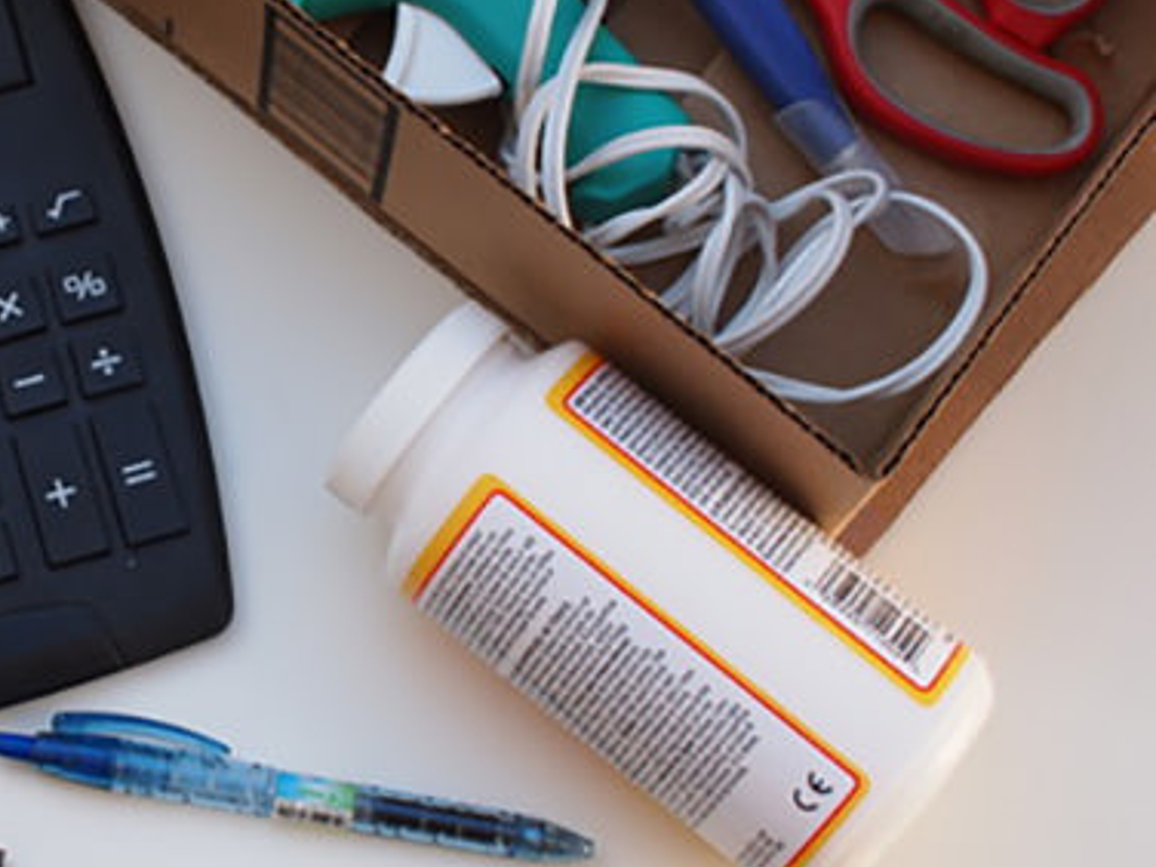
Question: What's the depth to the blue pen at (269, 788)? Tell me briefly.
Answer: Somewhere near 86.5 cm.

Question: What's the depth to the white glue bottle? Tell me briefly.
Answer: Somewhere near 82.1 cm.

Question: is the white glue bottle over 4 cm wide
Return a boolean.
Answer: True

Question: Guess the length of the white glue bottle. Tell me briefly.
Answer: Probably 15.3 cm.

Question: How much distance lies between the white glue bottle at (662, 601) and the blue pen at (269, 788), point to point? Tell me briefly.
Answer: Approximately 10.7 cm.

